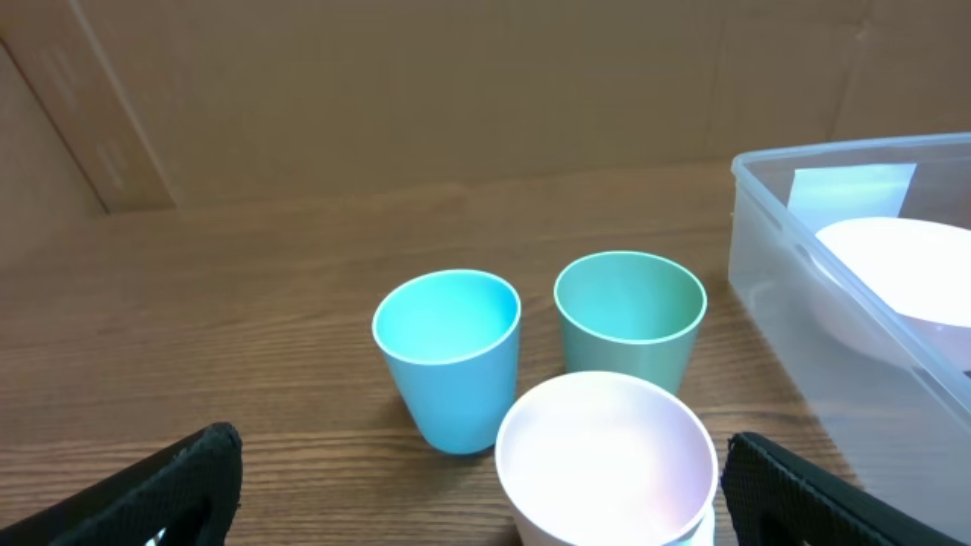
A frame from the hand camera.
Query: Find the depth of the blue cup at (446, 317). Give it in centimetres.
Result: about 29.0 centimetres
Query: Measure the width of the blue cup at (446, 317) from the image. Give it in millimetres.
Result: about 64 millimetres
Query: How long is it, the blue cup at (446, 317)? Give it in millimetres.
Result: about 101 millimetres
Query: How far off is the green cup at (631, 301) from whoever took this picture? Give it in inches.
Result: about 11.6 inches
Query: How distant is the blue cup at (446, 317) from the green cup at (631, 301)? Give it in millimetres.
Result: about 110 millimetres
